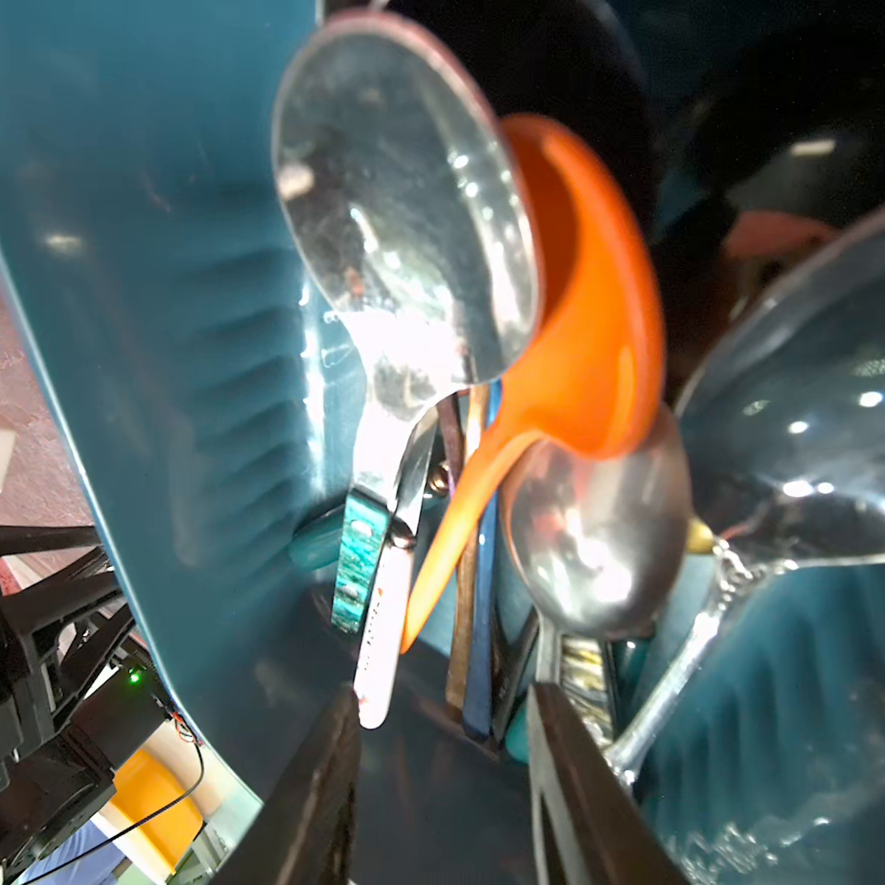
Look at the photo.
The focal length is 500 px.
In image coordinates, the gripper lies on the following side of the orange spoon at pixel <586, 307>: left.
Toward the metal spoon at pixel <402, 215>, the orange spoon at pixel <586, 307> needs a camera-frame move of 0.025 m left, 0.012 m up and 0.001 m forward.
